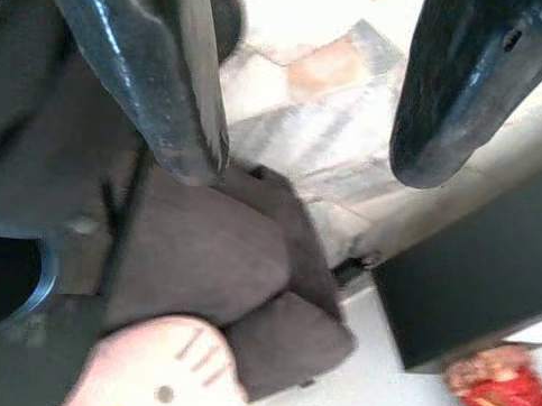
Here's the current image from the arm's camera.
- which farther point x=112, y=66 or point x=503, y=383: Point x=503, y=383.
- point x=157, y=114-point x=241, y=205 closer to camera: Point x=157, y=114.
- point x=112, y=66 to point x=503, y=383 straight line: 131.7 cm.
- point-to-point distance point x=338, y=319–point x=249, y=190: 34.6 cm.
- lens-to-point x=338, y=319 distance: 96.7 cm.
